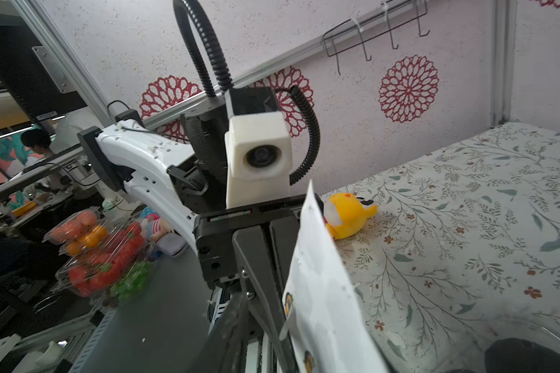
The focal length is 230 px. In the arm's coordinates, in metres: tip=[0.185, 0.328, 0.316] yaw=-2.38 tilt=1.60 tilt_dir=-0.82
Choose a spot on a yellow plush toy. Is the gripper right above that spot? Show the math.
Yellow plush toy: at (345, 213)
Spot straight below the gripper: (304, 333)
Error right in the image ≈ 0.041 m
Error up in the image ≈ 0.340 m
Image right, in the arm's axes = (cos(yaw), sin(yaw)) = (cos(-2.38), sin(-2.38)) = (-0.724, -0.690)
Image up, in the arm's axes = (-sin(yaw), cos(yaw)) = (0.690, -0.724)
Move = error right × image right + error up × image up = 0.041 × (-0.724, -0.690) + 0.340 × (0.690, -0.724) = (0.205, -0.274) m
Target = tip + move = (0.185, 0.328) + (0.205, -0.274) = (0.390, 0.054) m
Distance to move = √(0.205² + (-0.274)²) = 0.342 m
Lined up (within 0.02 m)? 0.342 ≥ 0.02, so no
